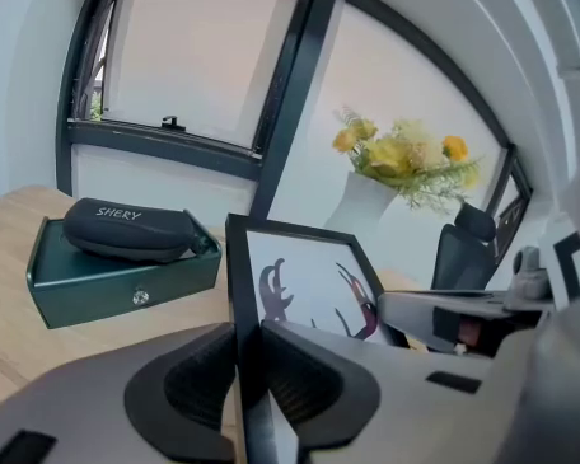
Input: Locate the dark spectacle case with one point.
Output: 129,230
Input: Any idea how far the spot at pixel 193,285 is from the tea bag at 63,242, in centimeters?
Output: not in frame
